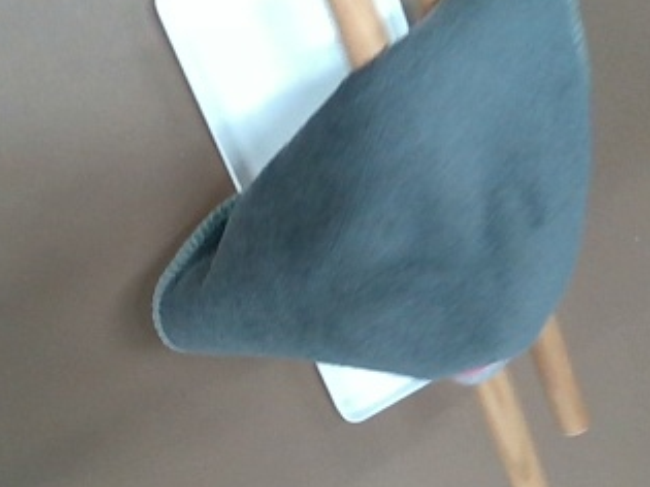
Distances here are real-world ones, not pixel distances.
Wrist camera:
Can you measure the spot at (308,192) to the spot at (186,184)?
17.9 cm.
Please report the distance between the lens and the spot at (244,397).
40.0 cm.
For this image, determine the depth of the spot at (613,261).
46.6 cm.
